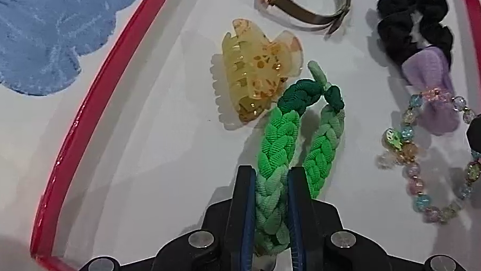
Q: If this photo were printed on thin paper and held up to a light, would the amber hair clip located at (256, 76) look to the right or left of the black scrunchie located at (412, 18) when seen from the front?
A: left
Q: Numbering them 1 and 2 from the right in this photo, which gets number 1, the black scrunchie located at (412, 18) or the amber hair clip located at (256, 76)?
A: the black scrunchie
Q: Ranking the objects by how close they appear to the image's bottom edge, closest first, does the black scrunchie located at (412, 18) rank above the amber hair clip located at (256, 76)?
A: no
